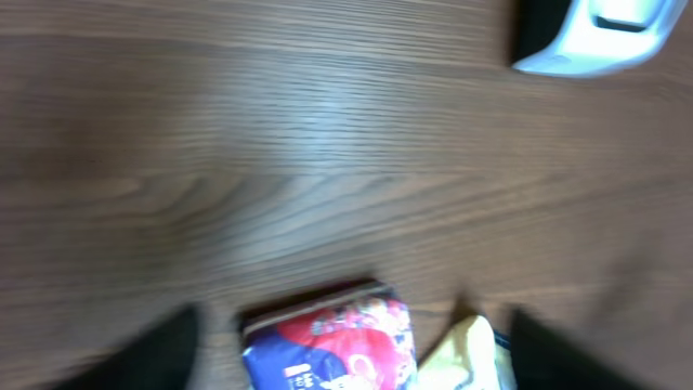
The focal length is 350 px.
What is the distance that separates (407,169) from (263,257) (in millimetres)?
136

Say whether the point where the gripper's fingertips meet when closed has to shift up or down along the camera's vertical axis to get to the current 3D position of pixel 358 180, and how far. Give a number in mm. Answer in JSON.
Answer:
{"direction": "up", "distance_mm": 46}

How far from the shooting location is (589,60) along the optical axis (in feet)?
0.887

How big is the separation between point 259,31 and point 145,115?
0.310 ft

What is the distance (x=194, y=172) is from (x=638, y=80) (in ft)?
1.401

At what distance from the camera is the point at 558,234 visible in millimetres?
361

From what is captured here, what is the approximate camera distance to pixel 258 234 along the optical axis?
268mm

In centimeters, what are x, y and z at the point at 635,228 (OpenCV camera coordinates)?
(32.6, 3.6, 39.5)

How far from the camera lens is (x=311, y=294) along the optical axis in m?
0.292

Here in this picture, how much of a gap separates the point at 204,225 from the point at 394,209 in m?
0.151

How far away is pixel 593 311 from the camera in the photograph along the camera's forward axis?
0.403m

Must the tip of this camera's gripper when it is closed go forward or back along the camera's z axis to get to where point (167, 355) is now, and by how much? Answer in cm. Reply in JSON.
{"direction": "back", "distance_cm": 2.4}

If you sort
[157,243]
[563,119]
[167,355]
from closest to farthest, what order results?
[167,355] < [157,243] < [563,119]

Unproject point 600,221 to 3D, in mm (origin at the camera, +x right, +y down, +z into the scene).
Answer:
(273, 28, 376)

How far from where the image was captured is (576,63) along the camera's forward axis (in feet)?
0.918

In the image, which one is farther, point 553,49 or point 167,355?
point 553,49

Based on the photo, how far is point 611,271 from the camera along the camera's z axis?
39.8cm

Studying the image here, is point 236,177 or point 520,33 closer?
point 236,177

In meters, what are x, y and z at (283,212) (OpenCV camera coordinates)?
(-0.049, 0.013, 0.271)

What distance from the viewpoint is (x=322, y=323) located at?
24.5 cm

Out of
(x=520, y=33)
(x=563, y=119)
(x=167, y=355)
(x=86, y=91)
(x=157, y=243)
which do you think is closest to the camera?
(x=167, y=355)

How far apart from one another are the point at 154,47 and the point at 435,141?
0.218 m

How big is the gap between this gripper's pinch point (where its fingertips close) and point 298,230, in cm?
18.6

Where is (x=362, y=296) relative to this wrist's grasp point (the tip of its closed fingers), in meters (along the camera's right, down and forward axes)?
(0.012, 0.043, 0.172)

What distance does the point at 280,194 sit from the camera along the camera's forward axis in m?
0.268

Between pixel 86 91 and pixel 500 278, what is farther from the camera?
pixel 500 278

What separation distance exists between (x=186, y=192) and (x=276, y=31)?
0.422ft
